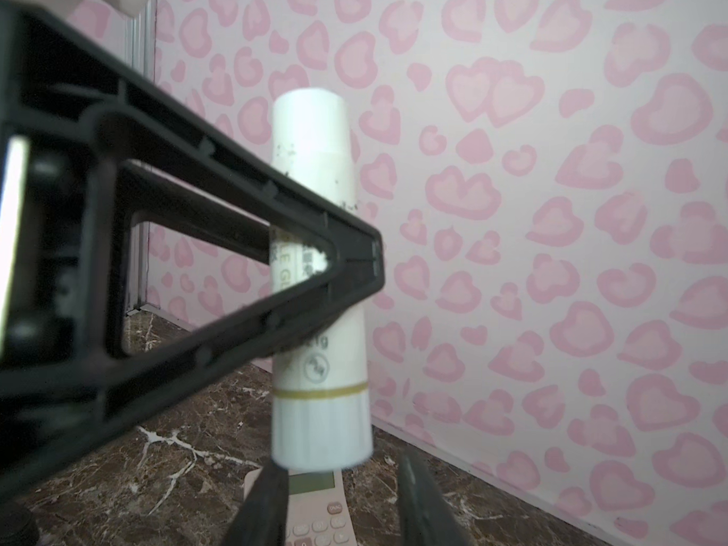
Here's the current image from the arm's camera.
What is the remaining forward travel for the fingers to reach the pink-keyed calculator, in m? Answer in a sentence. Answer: In the pointing direction, the distance still to close between the jaws and the pink-keyed calculator is 0.151 m.
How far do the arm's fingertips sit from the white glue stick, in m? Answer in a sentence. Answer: The white glue stick is located 0.017 m from the end effector's fingertips.
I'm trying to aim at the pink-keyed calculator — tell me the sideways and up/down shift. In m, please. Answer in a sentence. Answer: Aiming the tool tip at the pink-keyed calculator without moving forward requires 0.020 m left and 0.358 m down.
